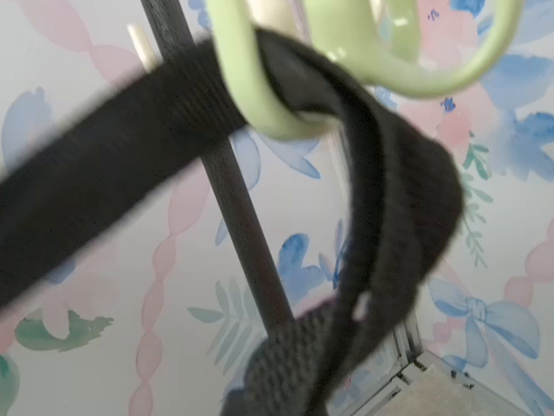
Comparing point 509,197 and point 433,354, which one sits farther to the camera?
point 433,354

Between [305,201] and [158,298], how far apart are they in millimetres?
202

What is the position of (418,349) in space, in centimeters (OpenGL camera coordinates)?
(20.1, -18.5, -66.9)

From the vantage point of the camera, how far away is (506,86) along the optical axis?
0.386 meters

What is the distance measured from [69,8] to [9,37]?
0.055 meters

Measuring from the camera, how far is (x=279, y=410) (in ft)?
0.274

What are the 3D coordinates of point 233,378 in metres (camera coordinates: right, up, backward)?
(-0.054, -0.187, -0.559)

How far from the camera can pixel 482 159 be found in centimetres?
44.3

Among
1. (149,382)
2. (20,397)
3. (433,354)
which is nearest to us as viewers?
(20,397)

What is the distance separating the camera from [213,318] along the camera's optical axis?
0.527m

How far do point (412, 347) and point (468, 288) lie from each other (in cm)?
16.0

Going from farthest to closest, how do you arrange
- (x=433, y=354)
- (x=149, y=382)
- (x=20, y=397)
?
1. (x=433, y=354)
2. (x=149, y=382)
3. (x=20, y=397)

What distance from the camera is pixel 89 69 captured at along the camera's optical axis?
0.401 meters

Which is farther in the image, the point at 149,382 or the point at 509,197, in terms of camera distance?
the point at 149,382

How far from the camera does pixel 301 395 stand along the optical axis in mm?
84

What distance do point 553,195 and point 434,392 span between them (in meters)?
0.295

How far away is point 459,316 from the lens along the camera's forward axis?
1.899 feet

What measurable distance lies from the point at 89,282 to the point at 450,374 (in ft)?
1.540

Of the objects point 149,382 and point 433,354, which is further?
point 433,354

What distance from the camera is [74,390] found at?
0.461 meters

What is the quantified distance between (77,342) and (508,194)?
1.445ft

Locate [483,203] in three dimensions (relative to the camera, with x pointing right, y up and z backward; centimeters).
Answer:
(21.1, 0.7, -46.5)

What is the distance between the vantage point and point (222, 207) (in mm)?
215
